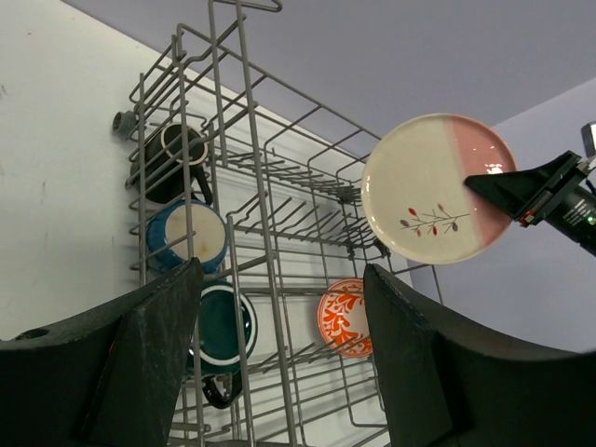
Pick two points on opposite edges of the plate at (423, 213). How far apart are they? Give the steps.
Physical span ≈ 21.1 cm
Edges: (430, 262), (446, 113)
Span in the image = √((446 − 430)² + (262 − 113)²) = 150 px
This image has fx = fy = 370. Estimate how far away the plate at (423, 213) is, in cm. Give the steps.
Depth = focal length × physical span / span in the image = 370 × 21.1 / 150 = 52.0 cm
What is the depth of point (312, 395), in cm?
54.4
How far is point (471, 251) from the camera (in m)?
0.495
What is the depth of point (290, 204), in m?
0.642
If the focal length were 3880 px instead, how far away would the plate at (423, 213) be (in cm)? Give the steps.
Depth = focal length × physical span / span in the image = 3880 × 21.1 / 150 = 545.8 cm
